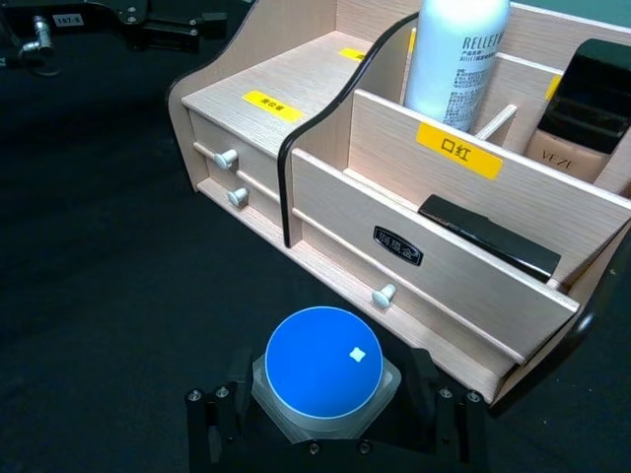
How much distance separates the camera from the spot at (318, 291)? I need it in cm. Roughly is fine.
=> 26 cm
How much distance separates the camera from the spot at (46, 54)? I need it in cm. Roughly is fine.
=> 26 cm
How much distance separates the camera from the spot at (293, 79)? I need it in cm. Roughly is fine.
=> 30 cm
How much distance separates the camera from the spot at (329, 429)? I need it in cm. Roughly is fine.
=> 16 cm
